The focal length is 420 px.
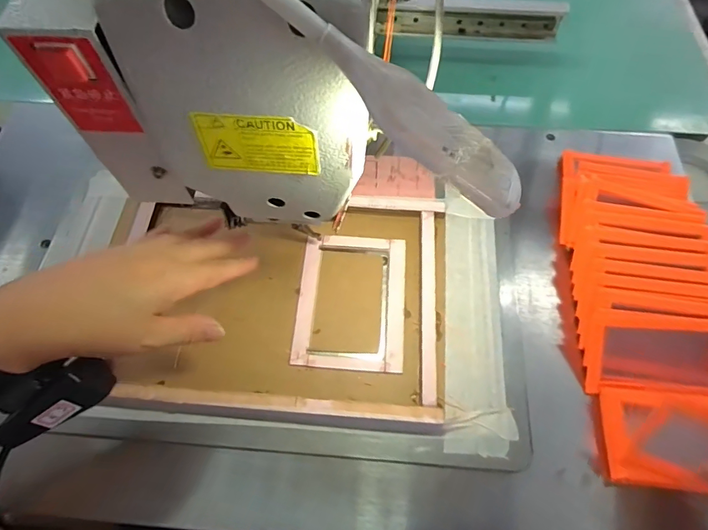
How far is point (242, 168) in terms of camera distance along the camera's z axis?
0.767 ft

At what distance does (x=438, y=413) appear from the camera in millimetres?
321

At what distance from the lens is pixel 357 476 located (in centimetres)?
31.6

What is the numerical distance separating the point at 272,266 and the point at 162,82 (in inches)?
8.40

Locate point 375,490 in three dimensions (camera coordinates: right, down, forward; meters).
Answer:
(0.016, 0.166, 0.313)

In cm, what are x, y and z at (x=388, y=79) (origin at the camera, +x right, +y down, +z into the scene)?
(1.4, -7.4, 16.9)

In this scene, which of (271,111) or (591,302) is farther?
(591,302)

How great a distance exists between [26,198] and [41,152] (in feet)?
0.229

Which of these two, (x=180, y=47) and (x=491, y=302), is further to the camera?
(x=491, y=302)

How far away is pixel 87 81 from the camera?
0.630 feet

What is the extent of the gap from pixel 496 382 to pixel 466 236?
0.136 metres

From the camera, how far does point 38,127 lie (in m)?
0.499

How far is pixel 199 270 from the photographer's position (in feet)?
1.002

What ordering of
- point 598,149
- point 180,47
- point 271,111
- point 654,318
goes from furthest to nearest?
point 598,149, point 654,318, point 271,111, point 180,47

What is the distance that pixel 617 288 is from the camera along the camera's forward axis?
34.4 centimetres

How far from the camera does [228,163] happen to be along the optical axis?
0.230m

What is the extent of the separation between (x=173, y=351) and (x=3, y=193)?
0.355m

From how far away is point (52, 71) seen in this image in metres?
0.191

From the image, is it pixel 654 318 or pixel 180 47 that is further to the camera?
pixel 654 318

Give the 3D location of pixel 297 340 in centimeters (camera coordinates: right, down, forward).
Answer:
(-4.8, 6.4, 35.9)

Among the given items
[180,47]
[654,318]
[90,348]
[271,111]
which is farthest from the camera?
[654,318]

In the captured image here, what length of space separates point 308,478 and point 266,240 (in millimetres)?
198

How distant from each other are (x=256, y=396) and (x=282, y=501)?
78 mm
